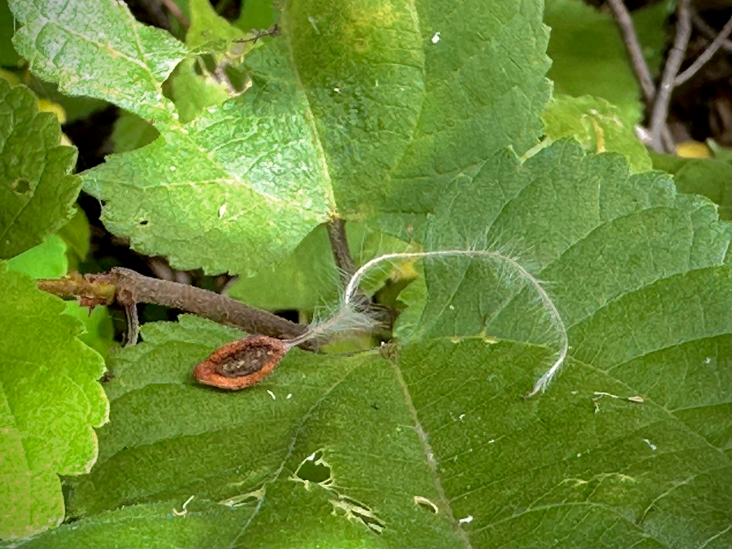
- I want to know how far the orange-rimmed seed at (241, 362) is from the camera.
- 103 millimeters
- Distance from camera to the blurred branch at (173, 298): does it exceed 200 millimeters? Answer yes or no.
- no
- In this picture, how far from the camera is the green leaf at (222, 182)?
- 108 millimeters
